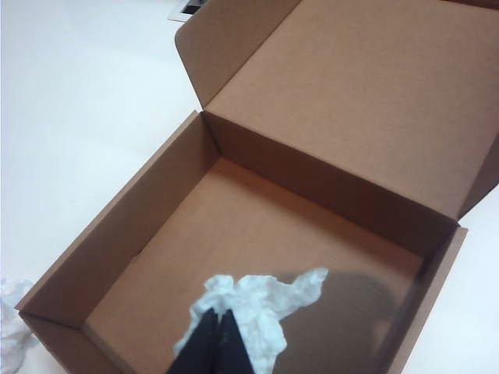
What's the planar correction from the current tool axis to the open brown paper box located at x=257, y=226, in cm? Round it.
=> 1cm to the right / 9cm down
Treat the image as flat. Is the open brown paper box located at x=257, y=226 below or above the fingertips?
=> above
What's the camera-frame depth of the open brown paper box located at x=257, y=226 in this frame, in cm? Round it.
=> 28cm
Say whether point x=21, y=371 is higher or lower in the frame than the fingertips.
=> lower
